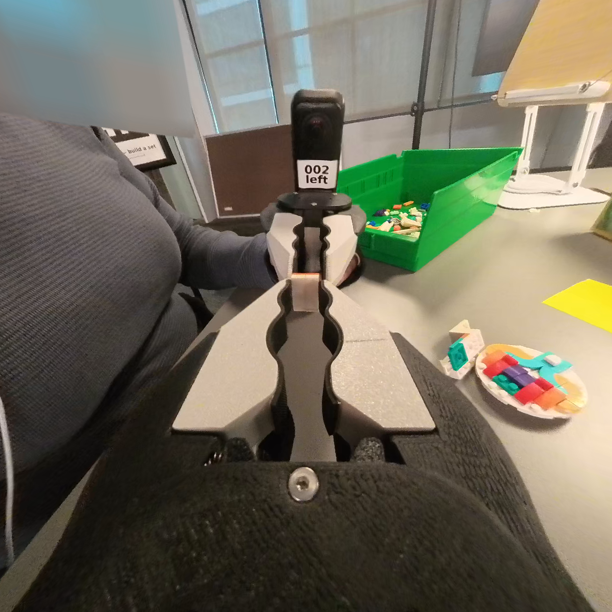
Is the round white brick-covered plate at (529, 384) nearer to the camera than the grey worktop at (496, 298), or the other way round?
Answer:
the round white brick-covered plate
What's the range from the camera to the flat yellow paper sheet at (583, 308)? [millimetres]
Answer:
Somewhere near 252 mm.
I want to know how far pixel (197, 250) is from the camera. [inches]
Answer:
Close to 14.9 in.
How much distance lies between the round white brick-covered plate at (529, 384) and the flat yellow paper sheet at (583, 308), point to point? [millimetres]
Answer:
They're about 147 mm apart.
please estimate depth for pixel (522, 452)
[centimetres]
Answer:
That's 16.0 cm.
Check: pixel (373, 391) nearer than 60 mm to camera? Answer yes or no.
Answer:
no
